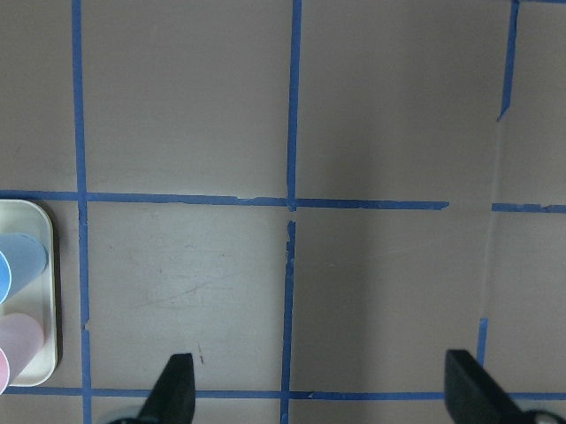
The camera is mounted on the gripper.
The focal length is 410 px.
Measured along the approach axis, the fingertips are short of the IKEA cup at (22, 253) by 0.256 m.
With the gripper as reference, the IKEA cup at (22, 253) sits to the left.
